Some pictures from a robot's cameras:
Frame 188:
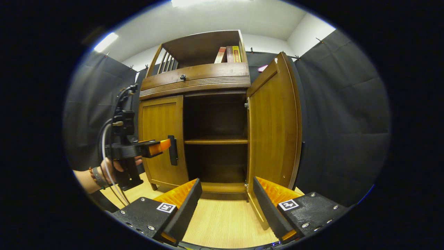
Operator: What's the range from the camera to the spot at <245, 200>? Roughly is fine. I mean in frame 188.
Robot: Approx. 0.50 meters.
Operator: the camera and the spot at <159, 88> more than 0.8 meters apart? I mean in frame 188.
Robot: No.
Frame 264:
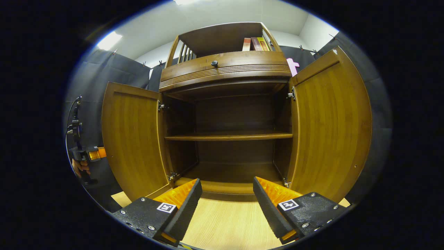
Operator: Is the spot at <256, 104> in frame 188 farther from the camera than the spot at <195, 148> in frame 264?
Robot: No.
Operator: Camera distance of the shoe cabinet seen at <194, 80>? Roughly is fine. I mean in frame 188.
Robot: Approx. 0.46 meters.
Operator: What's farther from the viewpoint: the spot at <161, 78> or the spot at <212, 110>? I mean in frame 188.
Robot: The spot at <212, 110>.
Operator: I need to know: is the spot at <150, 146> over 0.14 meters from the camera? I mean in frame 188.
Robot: Yes.
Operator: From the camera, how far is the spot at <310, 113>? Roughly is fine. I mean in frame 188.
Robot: Approx. 0.86 meters.
